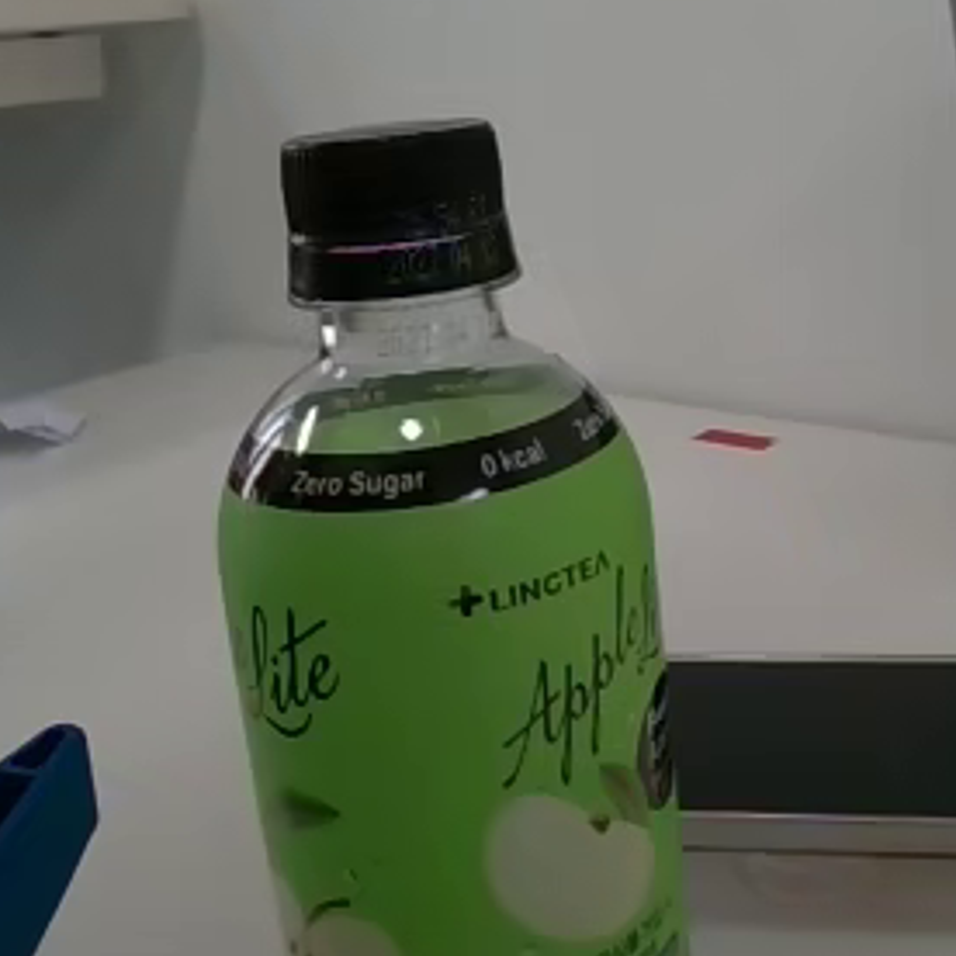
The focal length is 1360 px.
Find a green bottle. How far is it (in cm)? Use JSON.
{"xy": [462, 805], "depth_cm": 17.7}
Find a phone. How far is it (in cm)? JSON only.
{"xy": [878, 753], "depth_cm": 33.4}
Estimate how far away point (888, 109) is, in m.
0.652
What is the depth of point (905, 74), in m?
0.641
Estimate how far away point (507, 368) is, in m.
0.186
